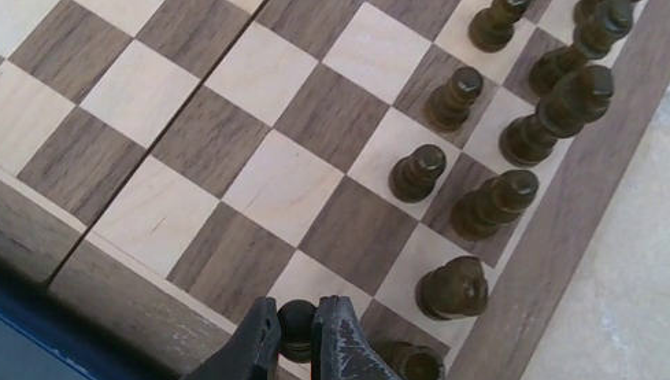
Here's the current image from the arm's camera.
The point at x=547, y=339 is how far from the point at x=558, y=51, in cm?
The distance is about 10.6 cm.

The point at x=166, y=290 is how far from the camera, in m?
Approximately 0.184 m.

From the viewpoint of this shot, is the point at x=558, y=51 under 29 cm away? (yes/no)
yes

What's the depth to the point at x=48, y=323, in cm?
Close to 15.5 cm.

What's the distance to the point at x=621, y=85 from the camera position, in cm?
Depth: 22.4 cm.

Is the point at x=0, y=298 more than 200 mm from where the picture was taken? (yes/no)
no

